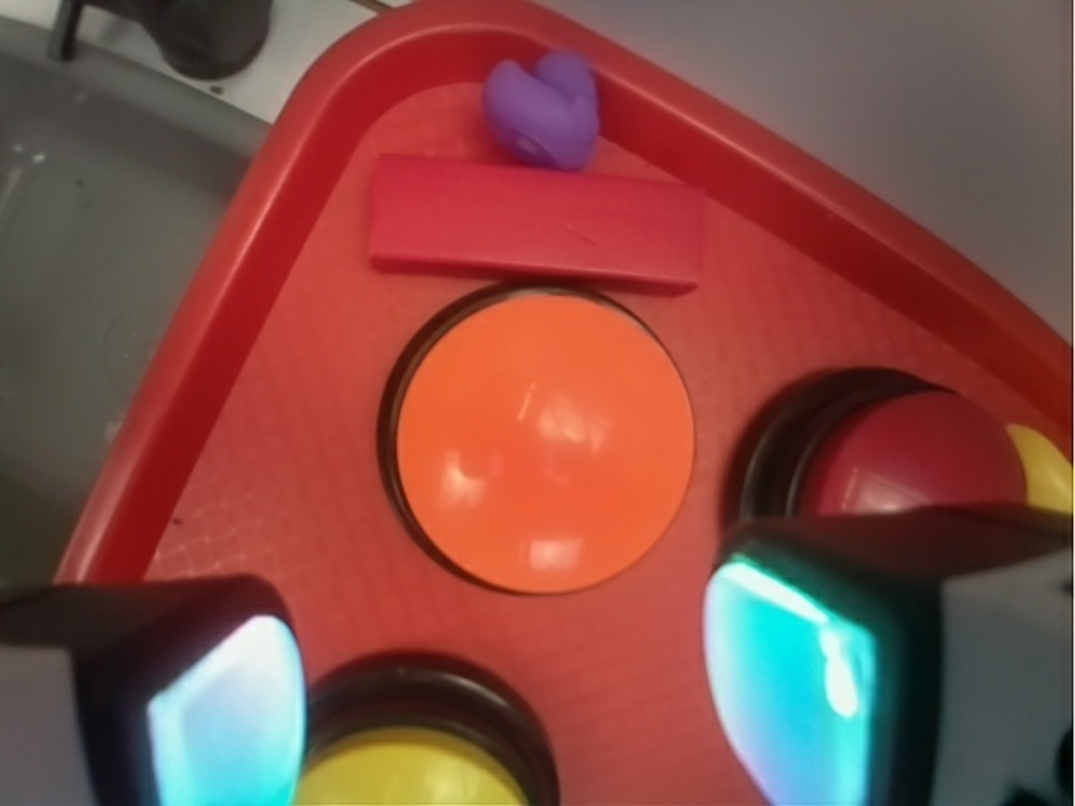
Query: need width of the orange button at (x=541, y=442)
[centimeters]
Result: approx. 7.5 centimeters
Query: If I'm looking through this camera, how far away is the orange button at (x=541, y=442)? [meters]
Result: approx. 0.124 meters
